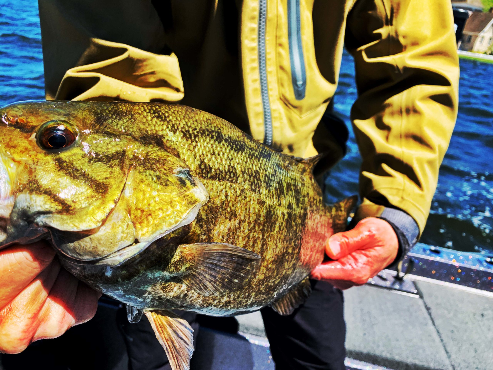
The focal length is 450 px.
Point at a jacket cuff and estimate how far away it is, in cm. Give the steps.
Location: (396, 223)
Opposite edges: (362, 203), (415, 243)
Size in the image = √((415 − 362)² + (243 − 203)²) = 66 px
True size ≈ 10.0 cm
Depth = focal length × true size / size in the image = 450 × 10.0 / 66 = 68.2 cm
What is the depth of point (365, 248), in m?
0.661
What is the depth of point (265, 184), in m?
0.540
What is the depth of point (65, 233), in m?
0.410
